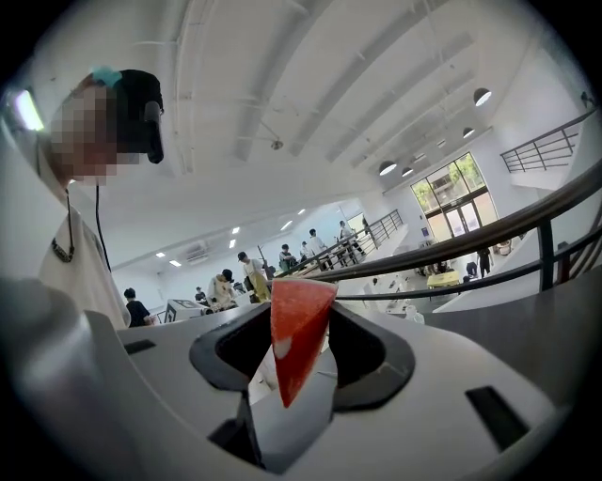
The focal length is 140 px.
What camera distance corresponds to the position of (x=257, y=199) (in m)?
2.837

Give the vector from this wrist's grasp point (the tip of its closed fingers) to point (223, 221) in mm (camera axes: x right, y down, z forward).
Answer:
(-1390, -308, 2248)

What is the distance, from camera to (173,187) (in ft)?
6.405

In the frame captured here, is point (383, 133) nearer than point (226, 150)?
No

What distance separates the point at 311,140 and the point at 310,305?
4.092 metres

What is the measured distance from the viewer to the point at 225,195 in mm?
2477

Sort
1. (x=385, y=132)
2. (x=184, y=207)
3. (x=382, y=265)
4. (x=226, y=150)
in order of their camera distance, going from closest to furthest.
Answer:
(x=382, y=265), (x=184, y=207), (x=226, y=150), (x=385, y=132)

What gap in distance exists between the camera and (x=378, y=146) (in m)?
4.143

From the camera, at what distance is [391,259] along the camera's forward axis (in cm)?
66.0

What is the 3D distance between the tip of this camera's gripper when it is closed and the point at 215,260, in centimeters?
744.8

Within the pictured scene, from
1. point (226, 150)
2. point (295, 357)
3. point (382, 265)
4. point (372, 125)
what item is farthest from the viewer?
point (372, 125)

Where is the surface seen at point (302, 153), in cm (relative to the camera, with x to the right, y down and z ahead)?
(3.1, -231.1, 367.8)

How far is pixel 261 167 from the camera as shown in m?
3.056

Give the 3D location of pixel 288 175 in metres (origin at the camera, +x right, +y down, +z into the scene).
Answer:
(-0.331, -1.537, 3.445)

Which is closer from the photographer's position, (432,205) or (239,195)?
(239,195)

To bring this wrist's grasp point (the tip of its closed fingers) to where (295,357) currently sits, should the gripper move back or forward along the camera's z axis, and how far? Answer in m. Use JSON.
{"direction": "back", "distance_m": 0.034}

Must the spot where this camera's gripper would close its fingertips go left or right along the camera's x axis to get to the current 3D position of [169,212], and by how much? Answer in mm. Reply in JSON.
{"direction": "left", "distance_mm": 2201}

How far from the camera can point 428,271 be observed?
5.117 metres

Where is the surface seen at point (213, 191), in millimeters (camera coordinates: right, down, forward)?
(-1643, -835, 2367)

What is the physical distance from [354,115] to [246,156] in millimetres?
2844

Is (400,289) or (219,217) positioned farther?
(400,289)

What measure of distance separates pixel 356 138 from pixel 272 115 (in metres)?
2.645

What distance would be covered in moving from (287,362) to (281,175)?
3.649 meters

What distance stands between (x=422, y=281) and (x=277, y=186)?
6770 mm

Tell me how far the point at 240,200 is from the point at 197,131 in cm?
145.5

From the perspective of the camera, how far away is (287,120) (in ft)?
7.948

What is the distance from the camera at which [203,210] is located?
219.9 centimetres
